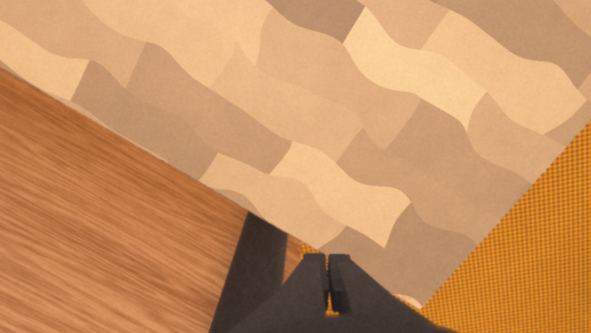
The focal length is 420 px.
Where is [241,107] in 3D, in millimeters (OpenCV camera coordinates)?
(-40, -44, 310)

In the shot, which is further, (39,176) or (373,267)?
(39,176)

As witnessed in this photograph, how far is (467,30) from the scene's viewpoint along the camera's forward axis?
0.287 metres

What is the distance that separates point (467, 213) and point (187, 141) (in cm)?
22.6

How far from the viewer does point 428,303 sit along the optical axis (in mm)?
1413

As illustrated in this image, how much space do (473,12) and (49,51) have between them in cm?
29.9

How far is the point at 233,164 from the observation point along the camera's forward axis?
0.326m

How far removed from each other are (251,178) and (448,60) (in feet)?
0.551

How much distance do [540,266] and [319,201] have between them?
1309 mm

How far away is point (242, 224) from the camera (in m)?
0.794

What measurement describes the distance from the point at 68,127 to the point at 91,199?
0.198 meters

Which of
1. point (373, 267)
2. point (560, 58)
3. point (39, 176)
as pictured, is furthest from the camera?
point (39, 176)

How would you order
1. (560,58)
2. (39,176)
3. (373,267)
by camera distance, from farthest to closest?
(39,176)
(373,267)
(560,58)

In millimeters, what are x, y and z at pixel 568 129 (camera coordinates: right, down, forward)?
(200, -27, 308)

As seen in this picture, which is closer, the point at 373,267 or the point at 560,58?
the point at 560,58

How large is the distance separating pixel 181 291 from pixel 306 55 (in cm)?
39.0

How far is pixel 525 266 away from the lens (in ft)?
4.443

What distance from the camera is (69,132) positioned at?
72.3cm

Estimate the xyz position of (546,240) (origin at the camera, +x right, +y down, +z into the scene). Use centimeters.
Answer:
(78.6, 23.1, 132.0)

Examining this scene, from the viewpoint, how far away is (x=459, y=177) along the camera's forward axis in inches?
12.71

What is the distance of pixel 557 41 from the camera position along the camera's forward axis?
288mm

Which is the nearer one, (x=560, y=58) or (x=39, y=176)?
(x=560, y=58)

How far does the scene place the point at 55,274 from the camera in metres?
0.467
